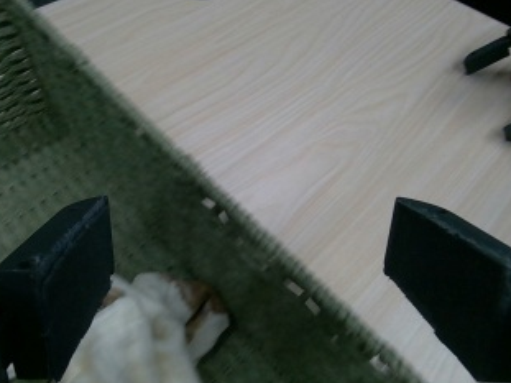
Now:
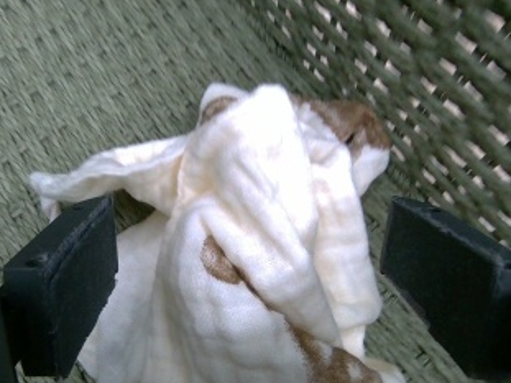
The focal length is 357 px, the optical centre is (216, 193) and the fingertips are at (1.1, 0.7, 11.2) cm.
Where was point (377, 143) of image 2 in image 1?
[217, 310]
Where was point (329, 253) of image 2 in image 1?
out of view
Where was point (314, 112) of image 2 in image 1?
[178, 289]
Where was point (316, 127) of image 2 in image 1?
[172, 305]
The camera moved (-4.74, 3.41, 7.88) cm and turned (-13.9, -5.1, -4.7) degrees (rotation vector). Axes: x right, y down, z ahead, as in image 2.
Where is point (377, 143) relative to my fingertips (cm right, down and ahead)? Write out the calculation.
Same point in image 1: (217, 310)
Lens distortion: small
With the camera's turn undone = (217, 310) rotated by (13.9, 5.1, 4.7) degrees = (242, 221)
Parallax in x = 242 - 377 = -135 px
Pixels from centre = 242 - 216 = 26 px
Depth = (focal length * move right - pixels from centre * move ahead) / parallax = (357 * (-4.74) - 26 * 7.88) / (-135) = (-1692.18 - 204.88) / (-135) = -1897.06 / (-135) = 14.1 cm
Right of the camera = (x - centre x) * depth / focal length = (377 - 216) * 14.1 / 357 = 6.4 cm
Down from the camera = (y - centre y) * depth / focal length = (143 - 193) * 14.1 / 357 = -2.0 cm
From the fingertips = (right, down, depth) - fingertips = (6.4, -2.0, 14.1) - (1.1, 0.7, 11.2) = (5.3, -2.7, 2.9) cm
Between the fingers? no
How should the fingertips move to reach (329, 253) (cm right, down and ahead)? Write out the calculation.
Same point in image 1: out of view, so can't triangulate
Depth ~ 12.2 cm
Right of the camera = (x - centre x) * depth / focal length = (329 - 216) * 12.2 / 357 = 3.9 cm
Down from the camera = (y - centre y) * depth / focal length = (253 - 193) * 12.2 / 357 = 2.1 cm
From the fingertips = (right, down, depth) - fingertips = (3.9, 2.1, 12.2) - (1.1, 0.7, 11.2) = (2.8, 1.4, 1.0) cm
Between the fingers? maybe
